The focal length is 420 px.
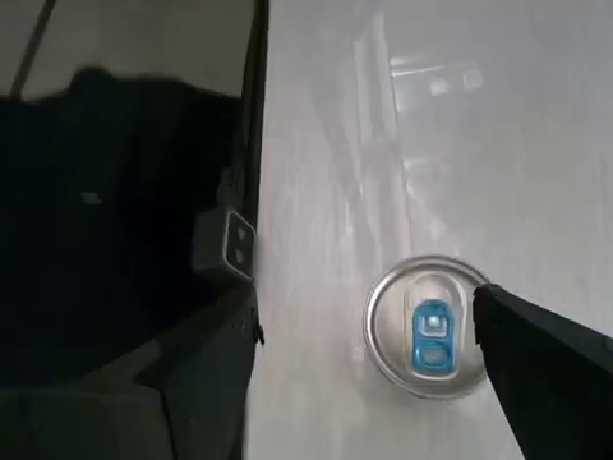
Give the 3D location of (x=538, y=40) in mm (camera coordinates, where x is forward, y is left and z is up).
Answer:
(355, -206, 169)

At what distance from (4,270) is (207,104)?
0.250m

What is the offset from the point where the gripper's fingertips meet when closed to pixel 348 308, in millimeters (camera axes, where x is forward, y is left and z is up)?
(194, -14, -38)

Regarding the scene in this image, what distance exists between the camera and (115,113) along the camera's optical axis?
465mm

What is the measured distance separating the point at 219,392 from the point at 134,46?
52.9cm

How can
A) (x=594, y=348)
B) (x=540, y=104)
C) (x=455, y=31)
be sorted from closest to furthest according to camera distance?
(x=594, y=348) → (x=540, y=104) → (x=455, y=31)

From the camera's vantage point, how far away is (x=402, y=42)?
1.294 feet

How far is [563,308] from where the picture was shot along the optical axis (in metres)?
0.263

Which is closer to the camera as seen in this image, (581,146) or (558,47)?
(581,146)

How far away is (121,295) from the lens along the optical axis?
1.178 ft

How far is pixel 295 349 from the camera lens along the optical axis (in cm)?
30.0

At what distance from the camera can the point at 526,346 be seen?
0.255ft

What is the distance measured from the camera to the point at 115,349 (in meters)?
0.341

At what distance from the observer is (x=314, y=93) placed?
39.6 cm

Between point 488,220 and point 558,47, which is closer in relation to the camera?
point 488,220

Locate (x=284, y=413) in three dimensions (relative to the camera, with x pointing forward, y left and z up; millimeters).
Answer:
(284, 15, -125)

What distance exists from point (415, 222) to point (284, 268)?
10.8 cm

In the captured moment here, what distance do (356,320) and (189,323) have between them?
226mm

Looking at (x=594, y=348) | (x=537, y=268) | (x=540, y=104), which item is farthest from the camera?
(x=540, y=104)

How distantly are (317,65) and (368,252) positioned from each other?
0.679ft

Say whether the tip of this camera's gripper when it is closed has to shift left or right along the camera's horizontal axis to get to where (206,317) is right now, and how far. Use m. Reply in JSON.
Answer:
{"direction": "left", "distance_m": 0.037}

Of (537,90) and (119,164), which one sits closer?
(537,90)

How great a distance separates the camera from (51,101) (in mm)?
501

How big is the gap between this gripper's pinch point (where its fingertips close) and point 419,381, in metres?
0.056

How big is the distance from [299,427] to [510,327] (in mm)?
229

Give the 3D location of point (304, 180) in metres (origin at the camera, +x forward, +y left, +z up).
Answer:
(0.358, 0.001, 0.042)

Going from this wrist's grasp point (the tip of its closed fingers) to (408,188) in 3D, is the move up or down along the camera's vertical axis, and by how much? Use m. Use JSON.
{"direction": "up", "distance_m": 0.052}
